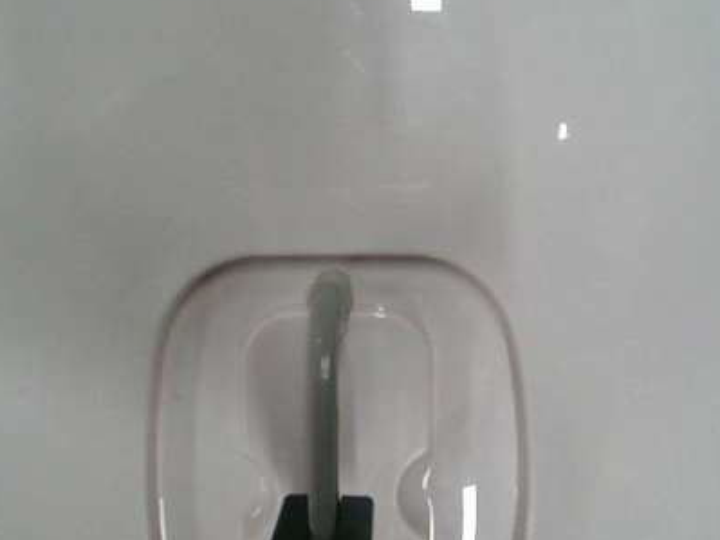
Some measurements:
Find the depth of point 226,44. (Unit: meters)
0.167 m.
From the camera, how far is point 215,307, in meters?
0.176 m.
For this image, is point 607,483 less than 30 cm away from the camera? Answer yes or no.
Yes.
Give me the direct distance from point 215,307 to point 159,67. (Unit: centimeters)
5.9 cm.
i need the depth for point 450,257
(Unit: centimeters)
17.0 cm.
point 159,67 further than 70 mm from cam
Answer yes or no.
Yes.
